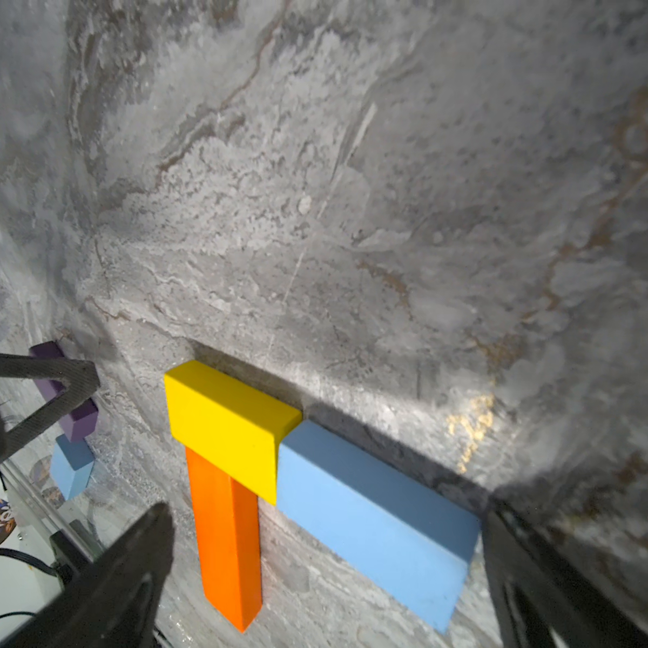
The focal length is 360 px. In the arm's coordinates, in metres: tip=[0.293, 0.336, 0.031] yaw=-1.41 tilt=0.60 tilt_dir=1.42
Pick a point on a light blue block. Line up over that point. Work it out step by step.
Light blue block: pixel (368, 505)
Where the gripper would land: (353, 499)
Error right in the picture ≈ 0.004 m
Error up in the picture ≈ 0.001 m
Picture right, in the arm's axes = (cos(yaw), sin(yaw)) = (cos(-1.41), sin(-1.41)) = (0.160, -0.987)
Picture up, in the arm's axes = (-sin(yaw), cos(yaw)) = (0.987, 0.160)
Move = error right × picture right + error up × picture up = 0.004 × (0.160, -0.987) + 0.001 × (0.987, 0.160) = (0.002, -0.004) m
Target = tip + move = (0.293, 0.336) + (0.002, -0.004) = (0.295, 0.332) m
Distance to move = √(0.002² + (-0.004)²) = 0.004 m
Lined up before moving (within 0.02 m)? 0.004 < 0.02, so yes
